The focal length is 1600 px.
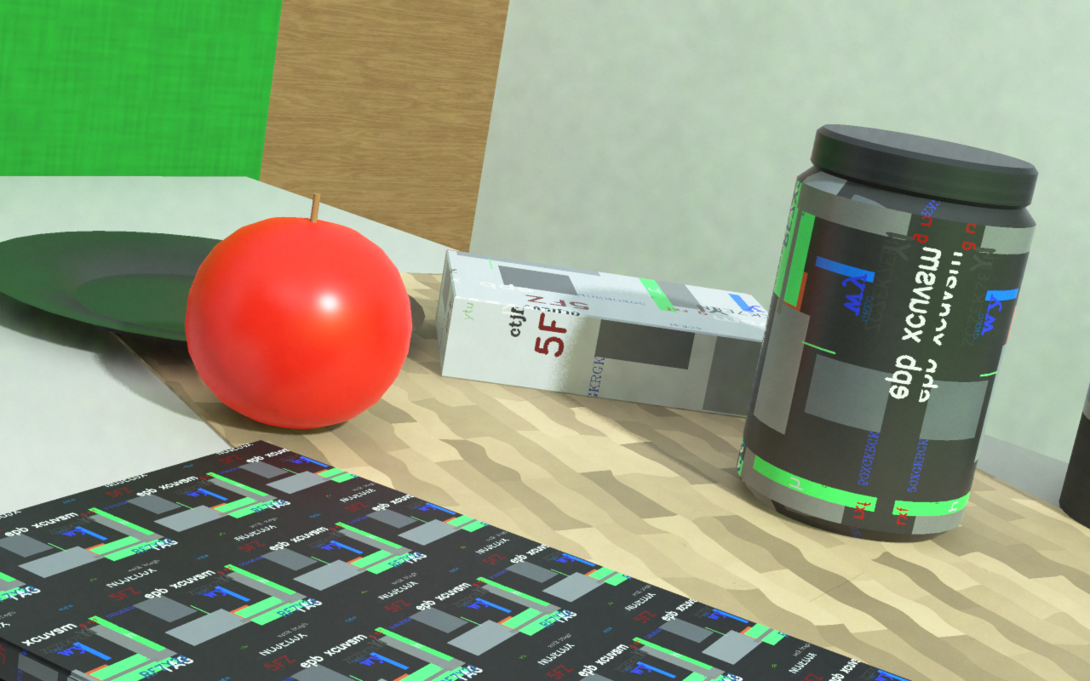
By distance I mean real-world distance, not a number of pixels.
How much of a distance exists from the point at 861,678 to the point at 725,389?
275mm

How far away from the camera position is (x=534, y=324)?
68.5 cm

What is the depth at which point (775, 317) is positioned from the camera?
58.7cm

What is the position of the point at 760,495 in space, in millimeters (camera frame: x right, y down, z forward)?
(79, 57, 590)

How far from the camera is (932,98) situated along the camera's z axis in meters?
1.040

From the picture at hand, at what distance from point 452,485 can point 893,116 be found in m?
0.600

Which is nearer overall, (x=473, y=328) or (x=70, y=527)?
(x=70, y=527)

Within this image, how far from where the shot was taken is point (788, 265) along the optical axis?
58.1 cm

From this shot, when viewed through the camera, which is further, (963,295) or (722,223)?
(722,223)

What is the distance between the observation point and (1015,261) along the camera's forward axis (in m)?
0.560

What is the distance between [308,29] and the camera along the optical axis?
3888 mm

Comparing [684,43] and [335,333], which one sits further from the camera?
[684,43]

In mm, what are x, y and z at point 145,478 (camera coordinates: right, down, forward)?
(-122, 42, 488)

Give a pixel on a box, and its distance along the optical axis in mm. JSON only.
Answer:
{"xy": [598, 334], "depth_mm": 689}

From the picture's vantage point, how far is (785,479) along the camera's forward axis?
0.578m

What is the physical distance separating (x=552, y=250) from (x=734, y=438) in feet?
1.972

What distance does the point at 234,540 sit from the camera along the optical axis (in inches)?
17.86

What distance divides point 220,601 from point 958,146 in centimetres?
33.0
